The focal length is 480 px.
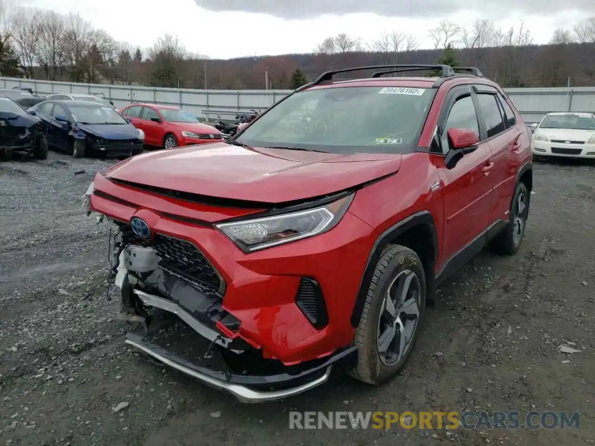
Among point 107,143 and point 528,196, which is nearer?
point 528,196

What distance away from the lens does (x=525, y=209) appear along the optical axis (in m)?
5.45

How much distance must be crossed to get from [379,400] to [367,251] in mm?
922

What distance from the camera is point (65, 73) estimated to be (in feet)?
214

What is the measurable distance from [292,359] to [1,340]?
2.23 meters

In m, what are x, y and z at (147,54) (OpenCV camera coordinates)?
(-20.80, -23.38, 66.06)

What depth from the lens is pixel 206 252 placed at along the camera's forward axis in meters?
2.20

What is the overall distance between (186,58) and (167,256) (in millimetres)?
66023

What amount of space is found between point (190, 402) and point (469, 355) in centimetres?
184

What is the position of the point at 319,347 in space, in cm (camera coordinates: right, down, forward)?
(10, 59, 227)

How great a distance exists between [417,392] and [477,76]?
324 centimetres

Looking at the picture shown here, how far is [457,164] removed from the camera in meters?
3.38

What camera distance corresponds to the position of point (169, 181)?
248cm

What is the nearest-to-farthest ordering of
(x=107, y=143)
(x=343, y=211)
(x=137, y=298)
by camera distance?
1. (x=343, y=211)
2. (x=137, y=298)
3. (x=107, y=143)

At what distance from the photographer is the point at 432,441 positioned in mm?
2400

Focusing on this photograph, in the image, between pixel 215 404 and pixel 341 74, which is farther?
pixel 341 74

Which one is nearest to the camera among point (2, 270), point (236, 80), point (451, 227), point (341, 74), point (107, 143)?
point (451, 227)

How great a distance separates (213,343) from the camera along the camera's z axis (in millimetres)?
2279

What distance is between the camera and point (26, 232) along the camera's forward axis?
18.6 feet

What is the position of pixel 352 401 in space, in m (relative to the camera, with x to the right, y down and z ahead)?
(0.31, 1.01, 2.69)

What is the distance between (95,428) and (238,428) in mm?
731

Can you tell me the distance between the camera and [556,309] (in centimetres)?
394

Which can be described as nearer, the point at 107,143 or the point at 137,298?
the point at 137,298
